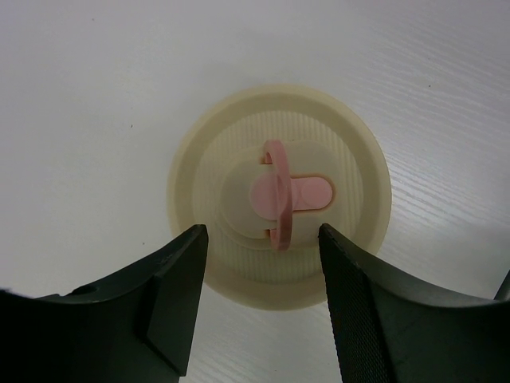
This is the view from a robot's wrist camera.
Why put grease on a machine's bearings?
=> to cut friction and wear
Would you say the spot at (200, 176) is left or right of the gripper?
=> left
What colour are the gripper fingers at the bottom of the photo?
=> The gripper fingers are black.
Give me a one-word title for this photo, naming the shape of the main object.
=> Circle
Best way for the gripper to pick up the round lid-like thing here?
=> grip the raised strip handle
